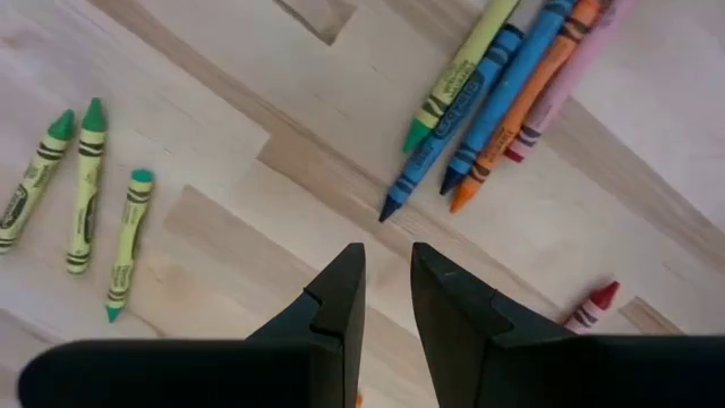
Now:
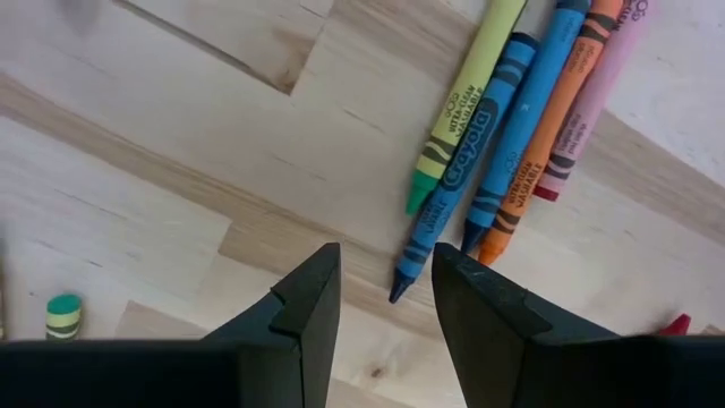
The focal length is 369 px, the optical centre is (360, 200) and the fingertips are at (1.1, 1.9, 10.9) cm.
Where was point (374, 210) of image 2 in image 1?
[378, 145]
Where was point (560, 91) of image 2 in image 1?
[536, 75]
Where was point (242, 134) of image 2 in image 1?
[291, 70]
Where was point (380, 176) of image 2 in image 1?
[387, 119]
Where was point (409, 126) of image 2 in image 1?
[415, 83]
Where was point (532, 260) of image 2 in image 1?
[495, 210]
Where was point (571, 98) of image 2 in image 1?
[544, 82]
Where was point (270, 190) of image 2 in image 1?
[303, 117]
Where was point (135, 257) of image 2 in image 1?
[196, 151]
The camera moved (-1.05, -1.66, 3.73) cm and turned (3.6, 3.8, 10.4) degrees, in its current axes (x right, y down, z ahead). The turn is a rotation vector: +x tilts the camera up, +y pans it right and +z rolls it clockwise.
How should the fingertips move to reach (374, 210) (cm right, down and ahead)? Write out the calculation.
In image 1: (378, 145)
Lens distortion: small
Corrected for the turn = (378, 145) rotated by (-3.6, -3.8, -10.4) degrees = (346, 168)
Disparity in y = 168 - 210 = -42 px
Pixels from centre = 168 - 200 = -32 px
Depth = (focal length * move down - pixels from centre * move ahead) / disparity = (369 * (-1.66) - (-32) * 3.73) / (-42) = (-612.54 - (-119.36)) / (-42) = -493.18 / (-42) = 11.7 cm
Right of the camera = (x - centre x) * depth / focal length = (374 - 360) * 11.7 / 369 = 0.4 cm
Down from the camera = (y - centre y) * depth / focal length = (210 - 200) * 11.7 / 369 = 0.3 cm
From the fingertips = (right, down, depth) - fingertips = (0.4, 0.3, 11.7) - (1.1, 1.9, 10.9) = (-0.7, -1.6, 0.8) cm
Would closing now pinch that exact spot? maybe
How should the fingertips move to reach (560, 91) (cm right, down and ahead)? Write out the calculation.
In image 1: (536, 75)
Lens distortion: small
Corrected for the turn = (536, 75) rotated by (-3.6, -3.8, -10.4) degrees = (482, 77)
Disparity in x = 482 - 560 = -78 px
Pixels from centre = 482 - 360 = 122 px
Depth = (focal length * move right - pixels from centre * move ahead) / disparity = (369 * (-1.05) - 122 * 3.73) / (-78) = (-387.45 - 455.06) / (-78) = -842.51 / (-78) = 10.8 cm
Right of the camera = (x - centre x) * depth / focal length = (560 - 360) * 10.8 / 369 = 5.9 cm
Down from the camera = (y - centre y) * depth / focal length = (91 - 200) * 10.8 / 369 = -3.2 cm
From the fingertips = (right, down, depth) - fingertips = (5.9, -3.2, 10.8) - (1.1, 1.9, 10.9) = (4.8, -5.1, -0.1) cm
Would closing now pinch that exact spot? no
